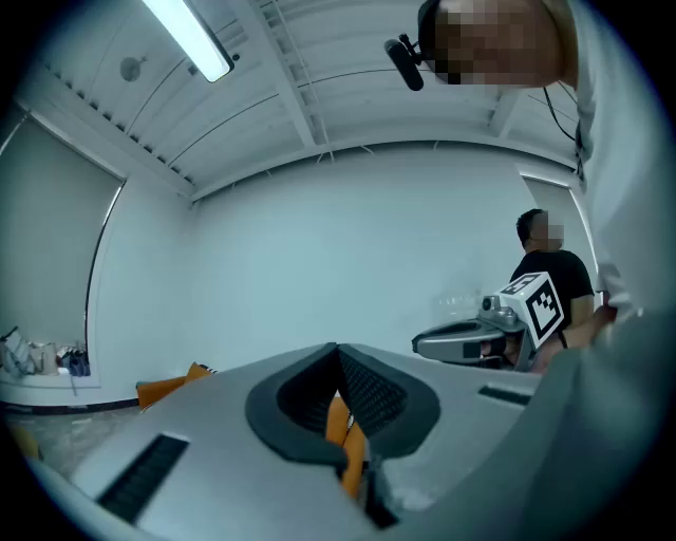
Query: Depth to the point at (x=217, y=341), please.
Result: About 125 centimeters
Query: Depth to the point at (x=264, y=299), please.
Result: About 126 centimeters
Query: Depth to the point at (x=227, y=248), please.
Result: About 152 centimeters
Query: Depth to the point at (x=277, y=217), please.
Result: About 146 centimeters
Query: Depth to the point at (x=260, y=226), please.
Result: About 148 centimeters
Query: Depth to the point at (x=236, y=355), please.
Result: About 117 centimeters
